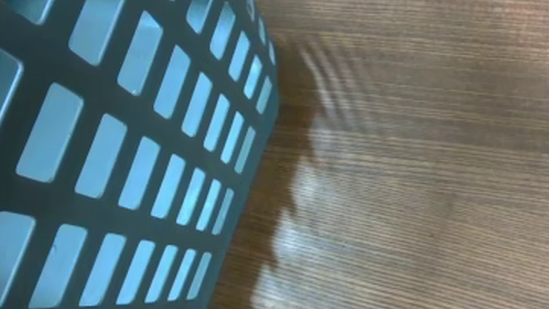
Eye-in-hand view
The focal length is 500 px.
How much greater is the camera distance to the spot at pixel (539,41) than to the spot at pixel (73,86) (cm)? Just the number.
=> 12.2
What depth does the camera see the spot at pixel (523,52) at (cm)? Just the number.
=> 29.8
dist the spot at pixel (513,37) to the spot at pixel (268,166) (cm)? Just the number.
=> 18.0
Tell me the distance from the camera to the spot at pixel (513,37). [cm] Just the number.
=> 30.3
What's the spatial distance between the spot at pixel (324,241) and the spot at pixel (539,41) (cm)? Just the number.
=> 18.5
